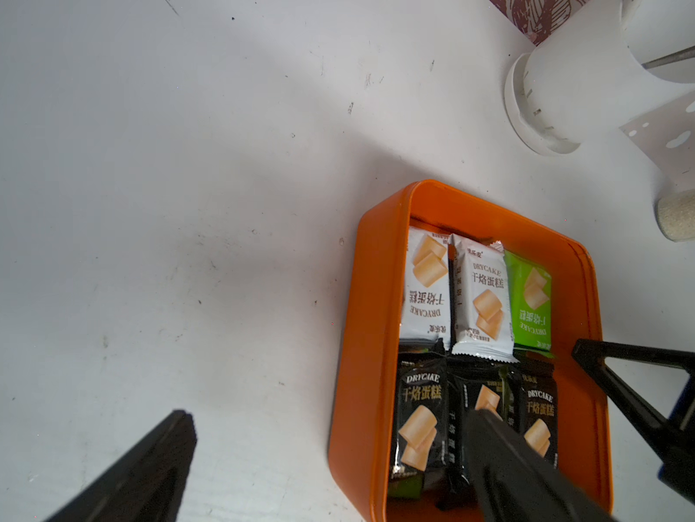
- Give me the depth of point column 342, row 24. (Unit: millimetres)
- 258 mm
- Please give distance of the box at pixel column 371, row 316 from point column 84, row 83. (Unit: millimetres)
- 217 mm
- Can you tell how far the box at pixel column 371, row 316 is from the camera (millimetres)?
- 172 mm
